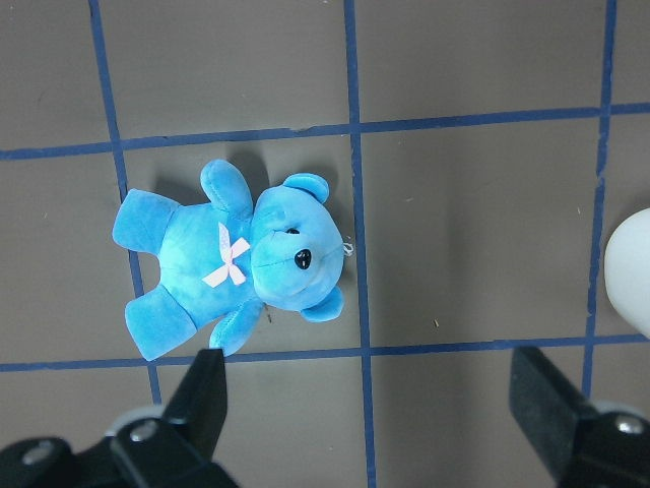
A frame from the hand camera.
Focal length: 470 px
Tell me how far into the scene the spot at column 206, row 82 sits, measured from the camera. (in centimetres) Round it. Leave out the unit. 46
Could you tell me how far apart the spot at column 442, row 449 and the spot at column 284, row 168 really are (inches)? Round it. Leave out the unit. 14
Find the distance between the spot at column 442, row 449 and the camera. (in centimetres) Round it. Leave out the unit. 51
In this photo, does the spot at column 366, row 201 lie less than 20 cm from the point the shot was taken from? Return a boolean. false
